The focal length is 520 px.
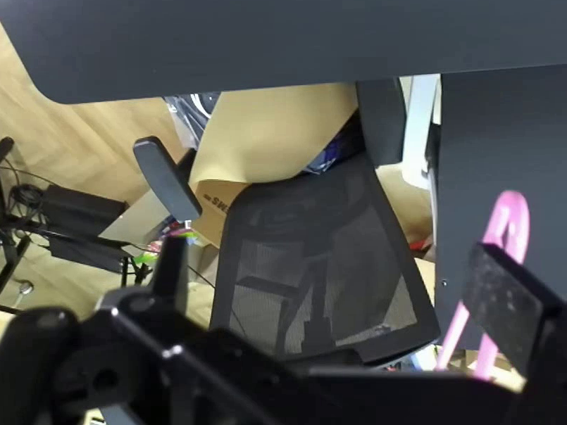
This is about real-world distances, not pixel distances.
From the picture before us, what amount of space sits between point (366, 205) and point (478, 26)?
512mm

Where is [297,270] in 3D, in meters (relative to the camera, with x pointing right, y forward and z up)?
(0.031, 1.207, -0.134)

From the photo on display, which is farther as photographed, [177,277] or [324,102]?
[324,102]

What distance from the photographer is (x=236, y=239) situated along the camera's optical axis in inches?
51.95

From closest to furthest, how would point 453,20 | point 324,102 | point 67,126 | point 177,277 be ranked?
point 177,277 → point 453,20 → point 324,102 → point 67,126

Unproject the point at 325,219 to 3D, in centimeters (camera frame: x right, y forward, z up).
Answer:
(9.7, 125.4, -1.7)

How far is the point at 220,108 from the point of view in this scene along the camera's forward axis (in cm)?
115.2

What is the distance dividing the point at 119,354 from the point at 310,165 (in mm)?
1256

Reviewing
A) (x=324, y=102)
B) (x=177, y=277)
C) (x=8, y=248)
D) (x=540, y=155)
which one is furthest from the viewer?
(x=8, y=248)

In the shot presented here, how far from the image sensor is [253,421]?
79 millimetres

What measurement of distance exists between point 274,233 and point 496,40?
2.236 ft

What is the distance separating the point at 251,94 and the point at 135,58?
0.315 m

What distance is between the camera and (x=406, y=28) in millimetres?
783

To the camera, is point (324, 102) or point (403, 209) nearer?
point (324, 102)

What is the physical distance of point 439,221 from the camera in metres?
1.046

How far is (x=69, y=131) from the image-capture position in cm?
199.4

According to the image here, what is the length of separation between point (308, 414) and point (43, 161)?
2.314 meters

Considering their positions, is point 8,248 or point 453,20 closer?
point 453,20

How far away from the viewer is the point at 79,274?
8.840ft

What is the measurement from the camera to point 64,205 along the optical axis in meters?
2.168

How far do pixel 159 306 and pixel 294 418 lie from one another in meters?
0.049

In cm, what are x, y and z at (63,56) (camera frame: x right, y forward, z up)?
(-38.8, 87.6, 27.6)

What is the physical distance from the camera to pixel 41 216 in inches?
88.53
